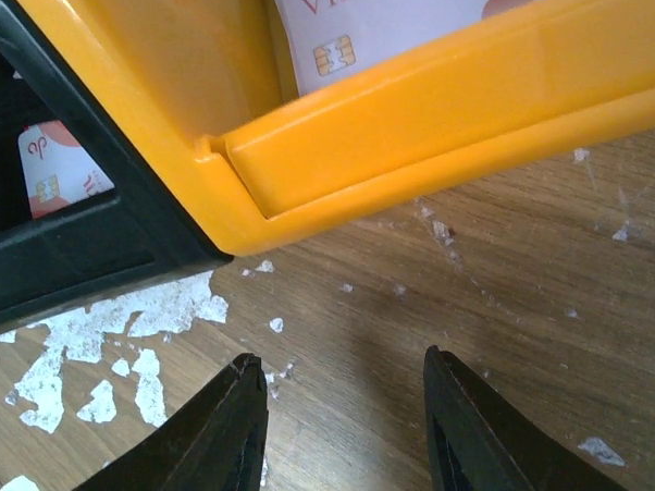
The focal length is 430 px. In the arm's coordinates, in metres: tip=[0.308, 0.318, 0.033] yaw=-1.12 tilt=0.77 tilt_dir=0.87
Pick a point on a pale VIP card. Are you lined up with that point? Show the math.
Pale VIP card: at (62, 175)
Going straight down, the gripper lands at: (373, 370)
Offset right in the picture: about -0.115 m
Offset up in the picture: about 0.068 m
Picture right, in the arm's axes = (cos(yaw), sin(yaw)) = (cos(-1.12), sin(-1.12)) = (0.436, -0.900)
Picture up, in the arm's axes = (-sin(yaw), cos(yaw)) = (0.900, 0.436)
Move = offset right * picture right + offset up * picture up = -0.115 * (0.436, -0.900) + 0.068 * (0.900, 0.436) = (0.011, 0.133) m
New position = tip + move = (0.308, 0.318) + (0.011, 0.133) = (0.319, 0.451) m
Distance to move = sqrt(0.011^2 + 0.133^2) = 0.133 m
Lined up (within 0.02 m)? 0.133 >= 0.02, so no
